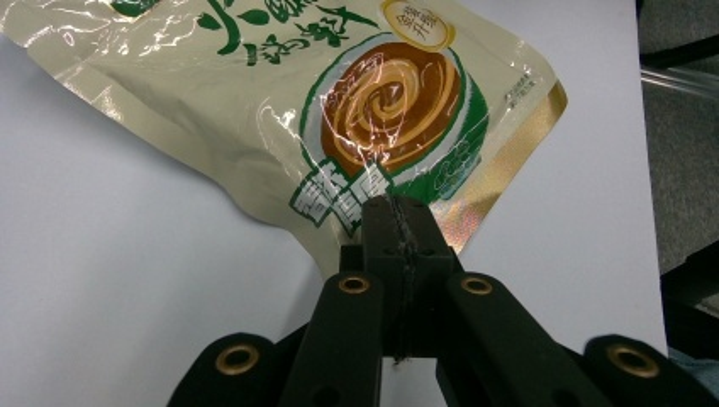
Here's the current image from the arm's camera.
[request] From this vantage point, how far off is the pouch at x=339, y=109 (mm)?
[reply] The camera is 112 mm from the pouch at x=339, y=109.
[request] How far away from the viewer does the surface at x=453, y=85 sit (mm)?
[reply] It's 124 mm away.
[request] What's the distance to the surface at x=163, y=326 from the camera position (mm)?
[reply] It's about 103 mm away.
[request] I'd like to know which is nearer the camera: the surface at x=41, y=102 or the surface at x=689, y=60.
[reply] The surface at x=41, y=102, by the look of it.
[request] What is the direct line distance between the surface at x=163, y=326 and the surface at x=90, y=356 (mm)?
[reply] About 19 mm, straight-line.
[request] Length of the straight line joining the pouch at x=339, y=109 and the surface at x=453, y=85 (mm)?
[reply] About 41 mm.
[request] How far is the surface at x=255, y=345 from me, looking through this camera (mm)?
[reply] I'd estimate 56 mm.
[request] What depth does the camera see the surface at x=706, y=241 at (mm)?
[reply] The depth is 856 mm.
